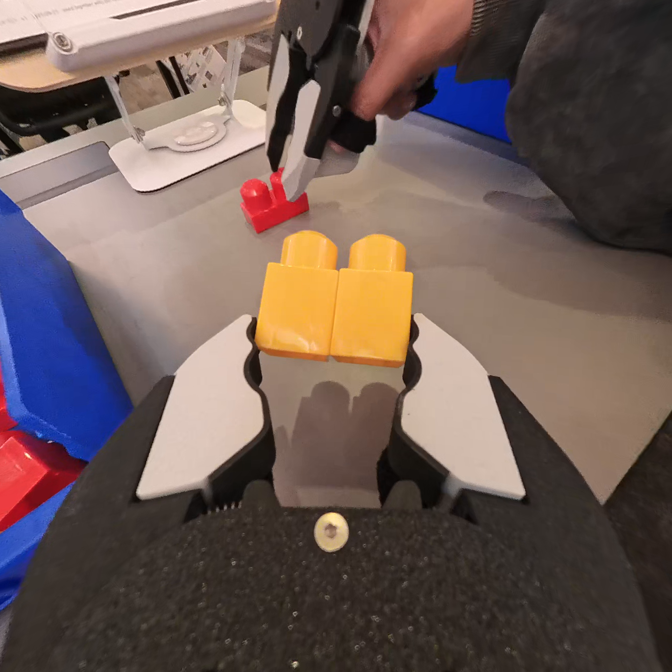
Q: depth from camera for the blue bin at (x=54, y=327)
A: 6.3 inches.
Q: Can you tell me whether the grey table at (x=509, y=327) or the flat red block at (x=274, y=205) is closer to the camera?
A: The grey table.
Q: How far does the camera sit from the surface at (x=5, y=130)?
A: 60.6 inches.
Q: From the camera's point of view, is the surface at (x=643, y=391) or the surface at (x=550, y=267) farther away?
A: The surface at (x=550, y=267).
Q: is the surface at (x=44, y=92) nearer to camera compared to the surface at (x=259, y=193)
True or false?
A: False.
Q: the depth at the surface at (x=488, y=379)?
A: 3.4 inches.
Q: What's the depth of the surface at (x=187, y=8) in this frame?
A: 9.8 inches.
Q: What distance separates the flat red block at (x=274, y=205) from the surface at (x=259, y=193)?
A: 0.7 inches.
